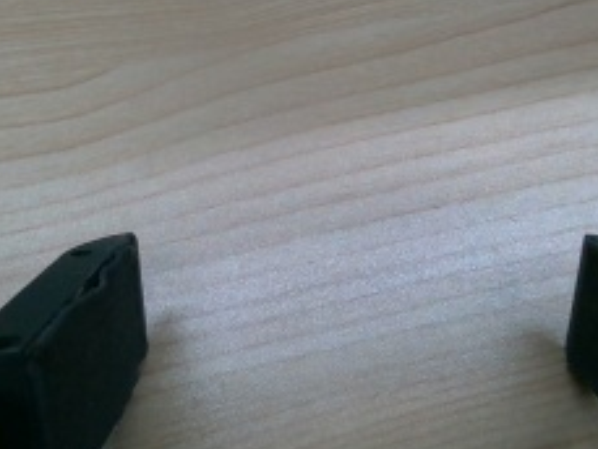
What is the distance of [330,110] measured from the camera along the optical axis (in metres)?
0.13

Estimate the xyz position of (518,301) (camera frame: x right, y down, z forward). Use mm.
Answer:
(42, 15, 107)

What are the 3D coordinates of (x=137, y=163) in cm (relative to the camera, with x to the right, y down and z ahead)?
(-3.5, -1.3, 12.4)

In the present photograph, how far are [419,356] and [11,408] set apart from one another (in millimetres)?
67

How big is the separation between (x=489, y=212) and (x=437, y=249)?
0.01 m

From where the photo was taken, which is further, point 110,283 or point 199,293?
point 199,293

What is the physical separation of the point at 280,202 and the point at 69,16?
79 millimetres

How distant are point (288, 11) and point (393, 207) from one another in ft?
0.21

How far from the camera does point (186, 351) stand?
103 mm

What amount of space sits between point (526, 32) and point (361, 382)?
0.10 metres

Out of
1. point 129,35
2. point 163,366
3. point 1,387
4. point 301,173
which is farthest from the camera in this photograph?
point 129,35

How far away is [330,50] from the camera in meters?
0.14

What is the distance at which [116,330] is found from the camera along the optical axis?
0.08 metres

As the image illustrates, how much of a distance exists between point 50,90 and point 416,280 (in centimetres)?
9.5

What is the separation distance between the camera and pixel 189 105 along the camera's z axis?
132 millimetres

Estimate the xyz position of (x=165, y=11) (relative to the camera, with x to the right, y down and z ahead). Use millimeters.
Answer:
(-35, -55, 148)

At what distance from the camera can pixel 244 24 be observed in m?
0.14

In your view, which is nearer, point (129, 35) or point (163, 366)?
point (163, 366)

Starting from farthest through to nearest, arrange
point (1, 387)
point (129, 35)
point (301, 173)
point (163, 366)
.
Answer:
point (129, 35)
point (301, 173)
point (163, 366)
point (1, 387)

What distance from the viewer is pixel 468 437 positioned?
95 mm

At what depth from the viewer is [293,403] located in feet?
0.32

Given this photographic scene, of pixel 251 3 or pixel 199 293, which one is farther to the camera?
pixel 251 3

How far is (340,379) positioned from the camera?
100 millimetres
